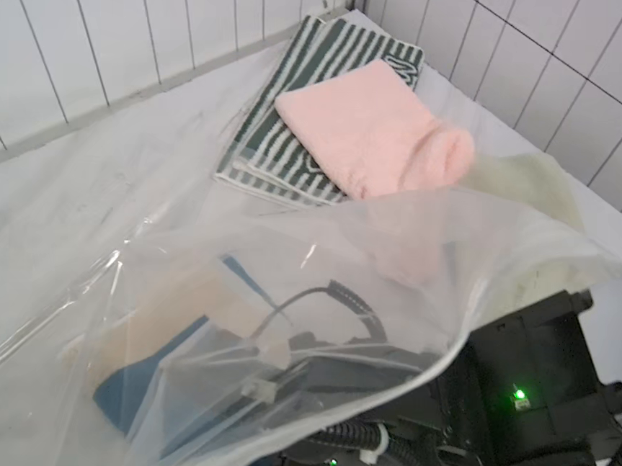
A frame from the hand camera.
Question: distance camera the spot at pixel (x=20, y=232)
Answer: ~19.9 in

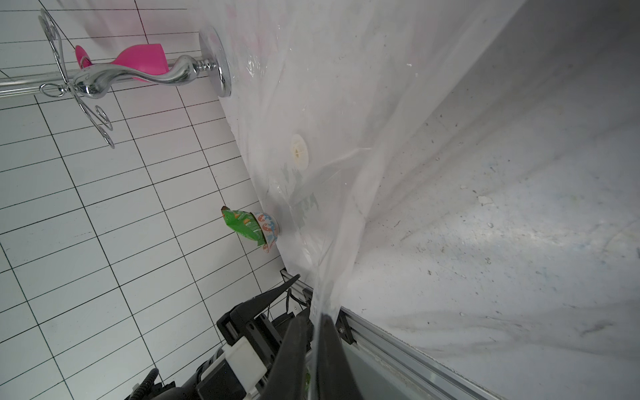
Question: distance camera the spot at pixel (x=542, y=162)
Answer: ~5.1 in

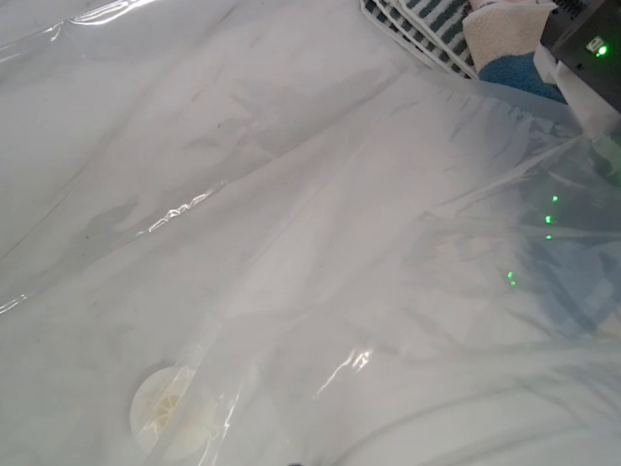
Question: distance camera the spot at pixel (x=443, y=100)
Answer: ~16.2 in

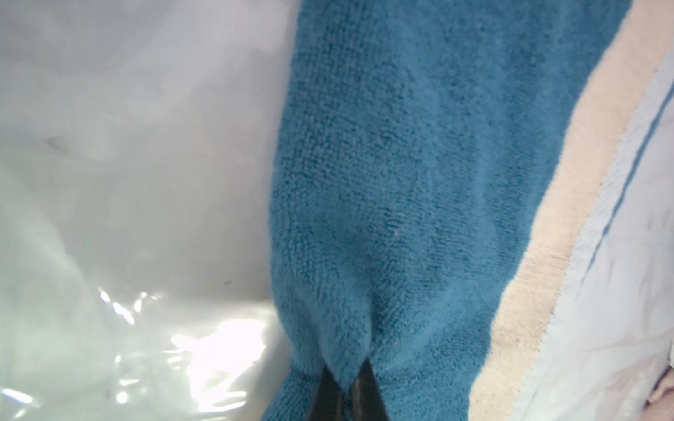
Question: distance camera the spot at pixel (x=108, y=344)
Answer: ~3.2 in

